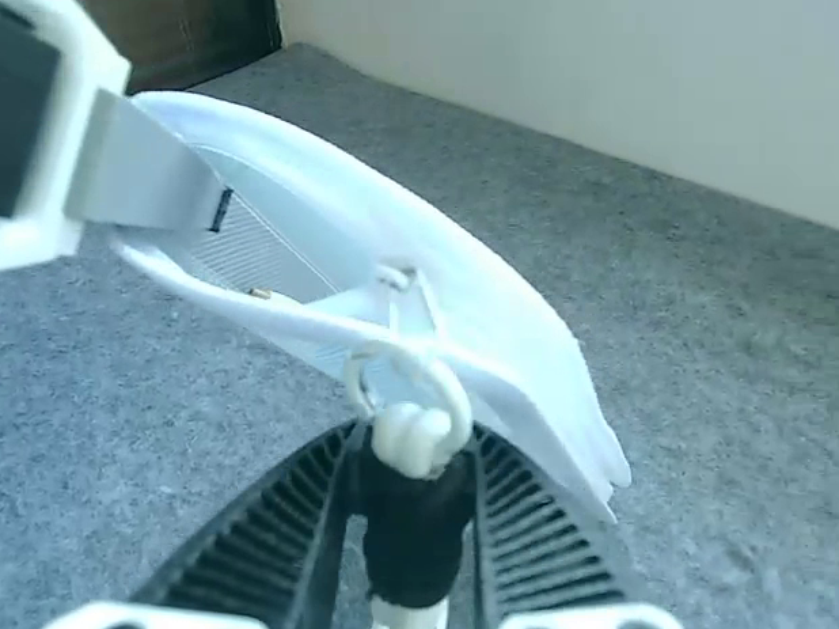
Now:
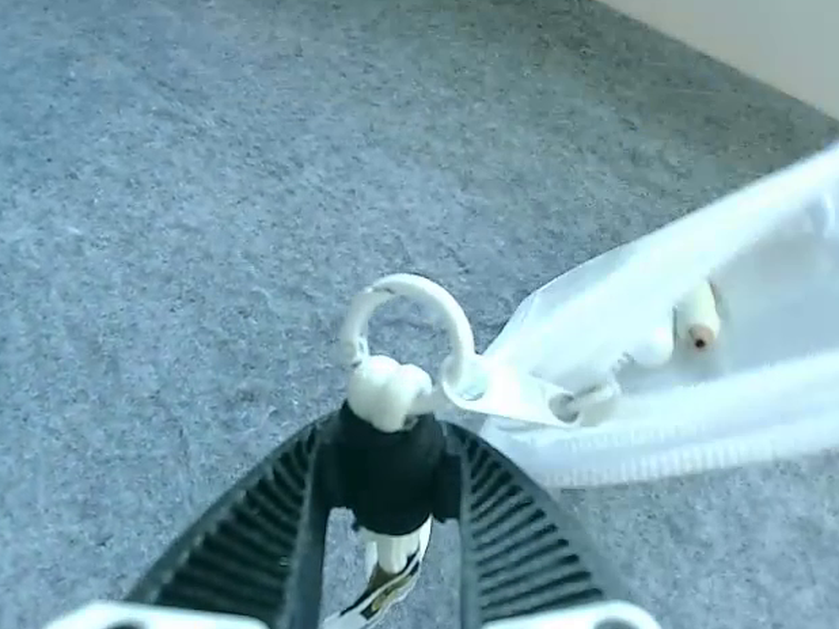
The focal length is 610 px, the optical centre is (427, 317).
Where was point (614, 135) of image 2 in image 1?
[721, 324]
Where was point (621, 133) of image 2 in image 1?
[729, 321]
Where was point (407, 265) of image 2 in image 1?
hidden
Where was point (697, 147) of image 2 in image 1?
[820, 329]
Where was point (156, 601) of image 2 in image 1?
on the gripper
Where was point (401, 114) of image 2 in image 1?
hidden
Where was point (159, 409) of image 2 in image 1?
out of view
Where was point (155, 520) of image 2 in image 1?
out of view
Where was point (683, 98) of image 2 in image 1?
[793, 273]
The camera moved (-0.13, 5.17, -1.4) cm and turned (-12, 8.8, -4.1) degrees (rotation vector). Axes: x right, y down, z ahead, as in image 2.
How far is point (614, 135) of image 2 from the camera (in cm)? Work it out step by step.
Match in image 1: (721, 324)
Lens distortion: small
Without the rotation = (721, 324) rotated by (12, -8.8, 4.1) degrees = (619, 215)
Shift in y = 215 - 135 = 80 px
Pixels from centre = 215 - 317 = -102 px
Depth = (focal length · move down - pixels from centre · move ahead) / shift = (610 · 5.17 - (-102) · (-1.4)) / 80 = (3153.7 - 142.8) / 80 = 3010.9 / 80 = 37.6 cm
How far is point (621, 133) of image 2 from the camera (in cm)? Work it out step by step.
Match in image 1: (729, 321)
Lens distortion: small
Without the rotation = (729, 321) rotated by (12, -8.8, 4.1) degrees = (627, 213)
Shift in y = 213 - 133 = 80 px
Pixels from centre = 213 - 317 = -104 px
Depth = (focal length · move down - pixels from centre · move ahead) / shift = (610 · 5.17 - (-104) · (-1.4)) / 80 = (3153.7 - 145.6) / 80 = 3008.1 / 80 = 37.6 cm
